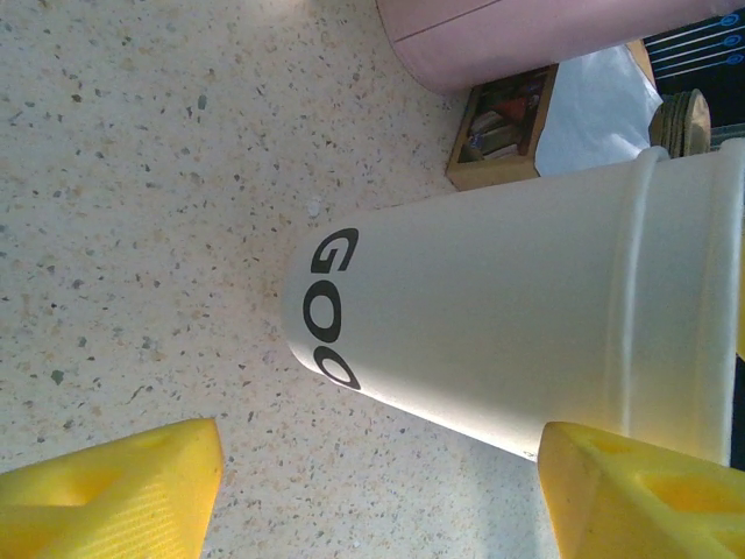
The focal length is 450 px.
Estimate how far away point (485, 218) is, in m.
0.112
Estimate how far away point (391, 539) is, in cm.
25.7
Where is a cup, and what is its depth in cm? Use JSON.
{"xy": [501, 315], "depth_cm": 10.0}
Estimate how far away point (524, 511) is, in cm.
38.5
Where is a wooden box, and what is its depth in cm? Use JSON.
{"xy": [501, 128], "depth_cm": 26.4}
